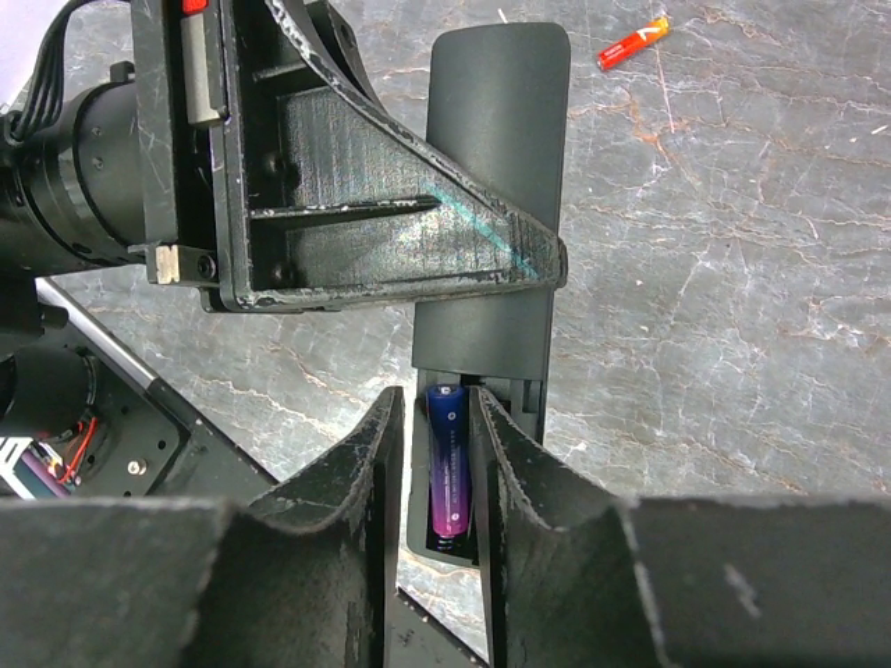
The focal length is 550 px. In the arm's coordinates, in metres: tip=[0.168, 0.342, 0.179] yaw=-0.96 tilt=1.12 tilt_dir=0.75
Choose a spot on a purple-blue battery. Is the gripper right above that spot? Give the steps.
Purple-blue battery: pixel (447, 400)
Where the gripper would land: (434, 401)
Offset right in the picture ≈ 0.004 m
Offset up in the picture ≈ 0.000 m
Picture right, in the arm's axes = (cos(yaw), sin(yaw)) = (cos(-0.96), sin(-0.96)) = (0.574, -0.819)
Picture up, in the arm's axes = (-sin(yaw), cos(yaw)) = (0.819, 0.574)
Move = offset right * picture right + offset up * picture up = 0.004 * (0.574, -0.819) + 0.000 * (0.819, 0.574) = (0.002, -0.003) m
Goal = tip + move = (0.168, 0.342) + (0.002, -0.003) = (0.170, 0.339) m
Distance to move = sqrt(0.002^2 + (-0.003)^2) = 0.004 m
Lined up (within 0.02 m)? 0.004 < 0.02, so yes
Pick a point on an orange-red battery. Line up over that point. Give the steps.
Orange-red battery: pixel (655, 31)
Where the gripper would land: (434, 401)
Offset right in the picture ≈ 0.093 m
Offset up in the picture ≈ 0.229 m
Picture right, in the arm's axes = (cos(yaw), sin(yaw)) = (cos(-0.96), sin(-0.96)) = (0.574, -0.819)
Picture up, in the arm's axes = (-sin(yaw), cos(yaw)) = (0.819, 0.574)
Move = offset right * picture right + offset up * picture up = 0.093 * (0.574, -0.819) + 0.229 * (0.819, 0.574) = (0.241, 0.055) m
Goal = tip + move = (0.168, 0.342) + (0.241, 0.055) = (0.409, 0.397) m
Distance to move = sqrt(0.241^2 + 0.055^2) = 0.247 m
Lined up already (within 0.02 m)? 0.247 >= 0.02, so no
